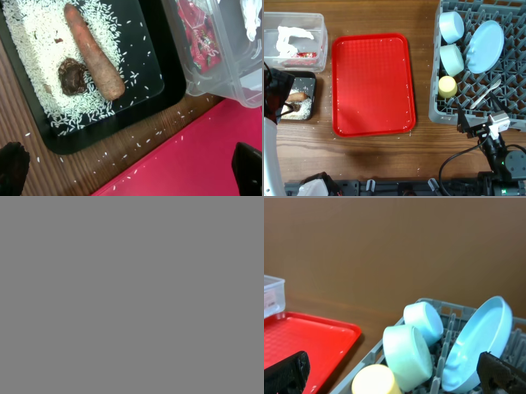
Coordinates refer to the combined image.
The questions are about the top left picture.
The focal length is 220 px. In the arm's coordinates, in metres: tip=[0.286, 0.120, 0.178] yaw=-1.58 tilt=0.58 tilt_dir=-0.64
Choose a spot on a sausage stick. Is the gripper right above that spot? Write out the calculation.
Sausage stick: pixel (94, 51)
Where the gripper would land: (76, 104)
Gap right in the picture ≈ 0.016 m
Gap up in the picture ≈ 0.065 m
Picture right, in the arm's axes = (cos(yaw), sin(yaw)) = (cos(-1.58), sin(-1.58)) = (-0.009, -1.000)
Picture up, in the arm's axes = (-sin(yaw), cos(yaw)) = (1.000, -0.009)
Move = gap right · picture right + gap up · picture up = 0.016 · (-0.009, -1.000) + 0.065 · (1.000, -0.009) = (0.065, -0.017) m
Target = tip + move = (0.286, 0.120) + (0.065, -0.017) = (0.351, 0.103) m
Distance to move = √(0.065² + (-0.017)²) = 0.067 m
Lined up (within 0.02 m)? 0.067 ≥ 0.02, so no
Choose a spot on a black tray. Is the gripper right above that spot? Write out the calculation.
Black tray: pixel (143, 31)
Where the gripper would land: (76, 104)
Gap right in the picture ≈ 0.091 m
Gap up in the picture ≈ 0.099 m
Picture right, in the arm's axes = (cos(yaw), sin(yaw)) = (cos(-1.58), sin(-1.58)) = (-0.009, -1.000)
Picture up, in the arm's axes = (-sin(yaw), cos(yaw)) = (1.000, -0.009)
Move = gap right · picture right + gap up · picture up = 0.091 · (-0.009, -1.000) + 0.099 · (1.000, -0.009) = (0.098, -0.092) m
Target = tip + move = (0.286, 0.120) + (0.098, -0.092) = (0.384, 0.028) m
Distance to move = √(0.098² + (-0.092)²) = 0.134 m
Lined up (within 0.02 m)? 0.134 ≥ 0.02, so no
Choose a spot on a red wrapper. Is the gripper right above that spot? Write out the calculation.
Red wrapper: pixel (196, 31)
Where the gripper would land: (76, 104)
Gap right in the picture ≈ 0.168 m
Gap up in the picture ≈ 0.103 m
Picture right, in the arm's axes = (cos(yaw), sin(yaw)) = (cos(-1.58), sin(-1.58)) = (-0.009, -1.000)
Picture up, in the arm's axes = (-sin(yaw), cos(yaw)) = (1.000, -0.009)
Move = gap right · picture right + gap up · picture up = 0.168 · (-0.009, -1.000) + 0.103 · (1.000, -0.009) = (0.101, -0.169) m
Target = tip + move = (0.286, 0.120) + (0.101, -0.169) = (0.387, -0.049) m
Distance to move = √(0.101² + (-0.169)²) = 0.197 m
Lined up (within 0.02 m)? 0.197 ≥ 0.02, so no
